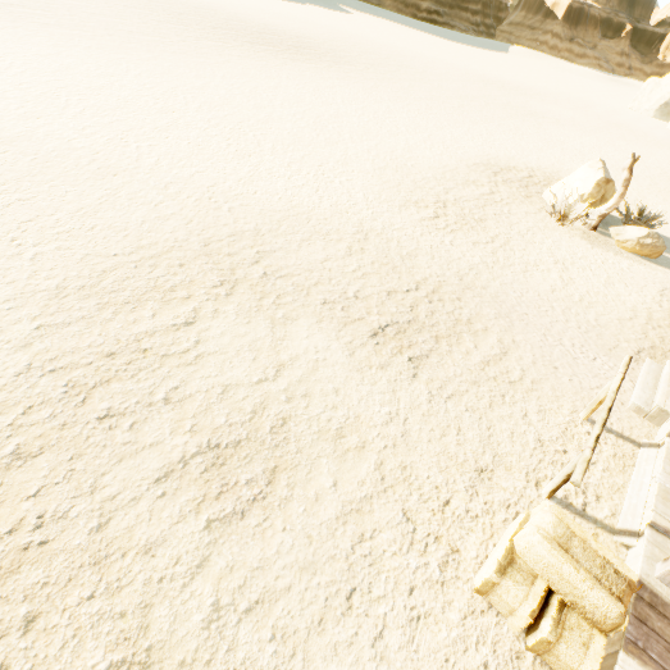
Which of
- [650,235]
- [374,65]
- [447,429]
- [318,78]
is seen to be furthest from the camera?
[374,65]

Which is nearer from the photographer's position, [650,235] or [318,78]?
[650,235]

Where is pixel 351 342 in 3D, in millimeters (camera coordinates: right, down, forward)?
(285, 121, 6583)

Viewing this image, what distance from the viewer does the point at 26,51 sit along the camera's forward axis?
49.4ft

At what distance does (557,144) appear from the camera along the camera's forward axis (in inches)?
830

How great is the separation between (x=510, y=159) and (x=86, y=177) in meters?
15.5

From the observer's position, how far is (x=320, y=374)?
596 cm

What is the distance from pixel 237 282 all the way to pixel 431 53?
4776cm

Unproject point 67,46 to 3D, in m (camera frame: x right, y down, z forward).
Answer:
(-10.38, -11.25, 16.62)

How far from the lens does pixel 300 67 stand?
900 inches

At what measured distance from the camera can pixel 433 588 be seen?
4.06 meters

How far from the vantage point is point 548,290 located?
9.02 meters

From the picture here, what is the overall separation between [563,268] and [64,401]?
10.5 meters

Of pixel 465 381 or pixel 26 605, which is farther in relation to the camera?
pixel 465 381

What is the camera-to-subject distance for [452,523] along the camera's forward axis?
4594 millimetres

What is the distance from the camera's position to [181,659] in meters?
3.42

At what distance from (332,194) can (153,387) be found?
734cm

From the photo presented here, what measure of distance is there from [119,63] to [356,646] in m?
20.2

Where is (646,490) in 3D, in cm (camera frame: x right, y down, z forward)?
(412, 205, 517)

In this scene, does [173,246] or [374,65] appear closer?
[173,246]

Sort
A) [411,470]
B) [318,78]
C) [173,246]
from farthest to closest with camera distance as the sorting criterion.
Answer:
[318,78] → [173,246] → [411,470]

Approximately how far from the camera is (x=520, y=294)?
8.67 meters

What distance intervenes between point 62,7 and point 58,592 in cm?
2932
